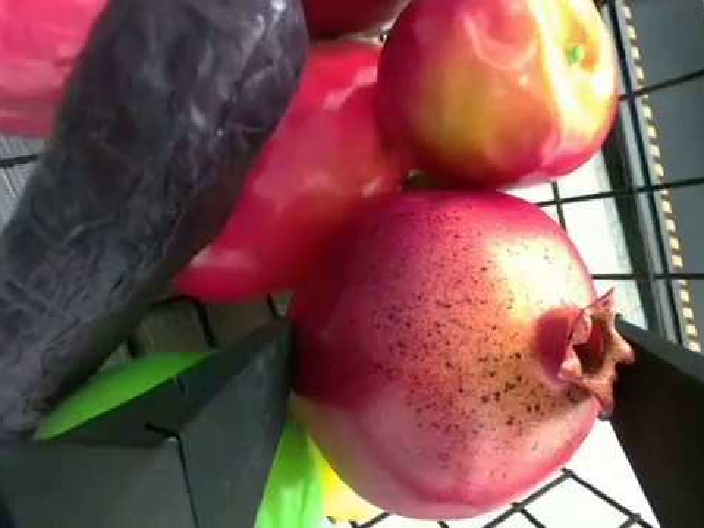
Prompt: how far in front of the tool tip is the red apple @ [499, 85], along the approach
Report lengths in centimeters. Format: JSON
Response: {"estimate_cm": 2.4}

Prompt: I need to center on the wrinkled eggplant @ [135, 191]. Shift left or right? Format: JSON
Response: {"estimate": "left"}

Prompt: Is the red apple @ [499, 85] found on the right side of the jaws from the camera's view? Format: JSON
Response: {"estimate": true}

